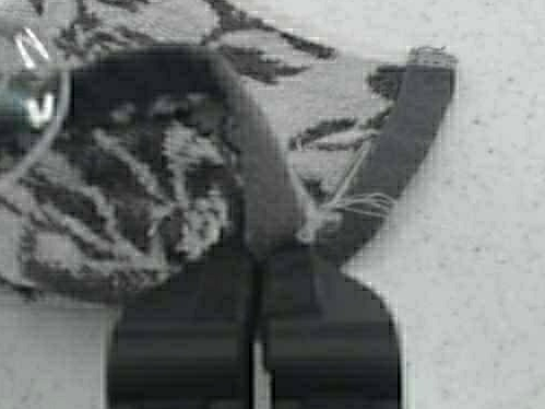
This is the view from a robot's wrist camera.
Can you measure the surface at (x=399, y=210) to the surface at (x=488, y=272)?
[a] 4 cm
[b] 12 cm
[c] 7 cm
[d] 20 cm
[a] 4 cm
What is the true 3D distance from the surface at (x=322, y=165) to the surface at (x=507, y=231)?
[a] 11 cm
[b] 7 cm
[b] 7 cm
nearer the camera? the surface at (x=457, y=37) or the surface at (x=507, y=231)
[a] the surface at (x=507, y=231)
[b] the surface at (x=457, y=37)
[a] the surface at (x=507, y=231)
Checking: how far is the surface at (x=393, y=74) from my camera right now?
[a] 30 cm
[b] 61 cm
[a] 30 cm
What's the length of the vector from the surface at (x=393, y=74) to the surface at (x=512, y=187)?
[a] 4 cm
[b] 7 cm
[b] 7 cm
